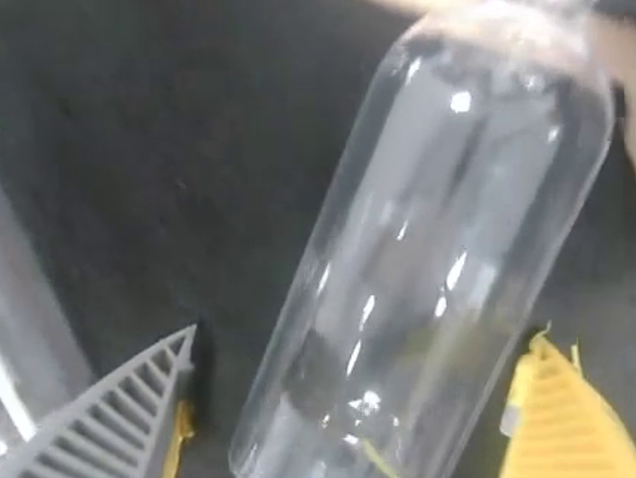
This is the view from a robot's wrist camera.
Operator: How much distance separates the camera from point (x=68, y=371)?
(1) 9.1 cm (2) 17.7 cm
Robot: (2)
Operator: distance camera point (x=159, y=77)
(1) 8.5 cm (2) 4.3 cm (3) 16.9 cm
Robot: (3)
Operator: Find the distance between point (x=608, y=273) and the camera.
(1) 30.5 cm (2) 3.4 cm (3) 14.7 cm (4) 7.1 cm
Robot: (3)
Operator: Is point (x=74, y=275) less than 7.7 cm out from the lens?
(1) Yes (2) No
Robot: (2)
